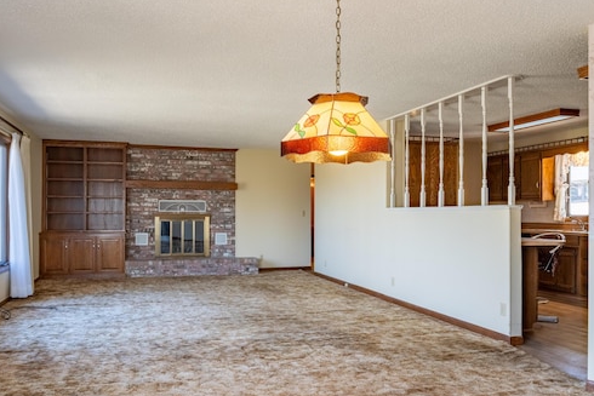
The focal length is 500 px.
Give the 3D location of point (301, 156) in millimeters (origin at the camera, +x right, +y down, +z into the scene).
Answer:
(23, -239, 2899)

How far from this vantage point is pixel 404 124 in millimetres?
6809

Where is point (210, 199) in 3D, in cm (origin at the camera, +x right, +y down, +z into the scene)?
(-171, 2, 976)

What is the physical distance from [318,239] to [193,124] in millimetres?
3367

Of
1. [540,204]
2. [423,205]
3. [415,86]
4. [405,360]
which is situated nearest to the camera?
[405,360]

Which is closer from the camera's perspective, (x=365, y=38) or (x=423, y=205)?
(x=365, y=38)

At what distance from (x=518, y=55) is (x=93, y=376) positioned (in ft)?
13.4

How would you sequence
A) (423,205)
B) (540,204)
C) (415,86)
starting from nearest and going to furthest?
1. (415,86)
2. (423,205)
3. (540,204)

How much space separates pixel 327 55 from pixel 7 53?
255 centimetres

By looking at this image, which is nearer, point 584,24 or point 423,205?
point 584,24

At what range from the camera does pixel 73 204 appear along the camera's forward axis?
896cm

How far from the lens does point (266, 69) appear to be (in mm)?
4421

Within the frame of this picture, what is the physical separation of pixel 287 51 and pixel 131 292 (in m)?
4.73

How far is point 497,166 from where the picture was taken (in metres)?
8.92

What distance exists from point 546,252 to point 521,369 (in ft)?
10.7

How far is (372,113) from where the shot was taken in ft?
21.1

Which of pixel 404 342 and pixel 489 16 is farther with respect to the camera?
pixel 404 342

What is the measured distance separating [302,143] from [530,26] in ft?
6.37

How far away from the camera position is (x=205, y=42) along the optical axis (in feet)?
12.1

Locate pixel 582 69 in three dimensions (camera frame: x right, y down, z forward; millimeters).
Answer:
(2203, -993, 3946)

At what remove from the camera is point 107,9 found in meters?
3.05

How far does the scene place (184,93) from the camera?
208 inches

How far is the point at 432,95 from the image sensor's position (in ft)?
18.1
